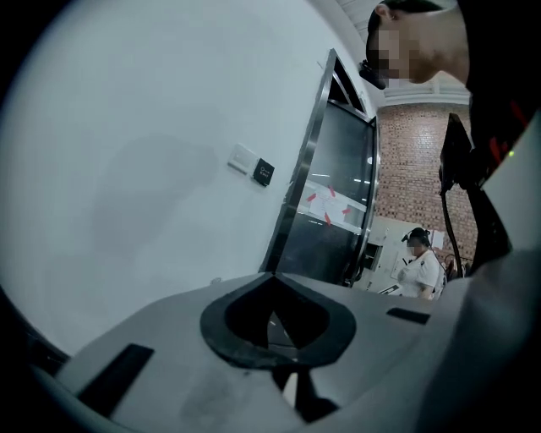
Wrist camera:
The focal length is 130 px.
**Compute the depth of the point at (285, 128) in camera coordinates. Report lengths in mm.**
roughly 597 millimetres

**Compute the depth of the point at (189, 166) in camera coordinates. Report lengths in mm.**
roughly 366 millimetres

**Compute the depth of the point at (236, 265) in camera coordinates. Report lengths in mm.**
roughly 533 millimetres

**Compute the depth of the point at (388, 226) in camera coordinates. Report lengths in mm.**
roughly 2061 millimetres

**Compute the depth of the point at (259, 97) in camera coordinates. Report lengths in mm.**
roughly 471 millimetres

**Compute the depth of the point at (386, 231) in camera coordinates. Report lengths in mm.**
roughly 2057 millimetres

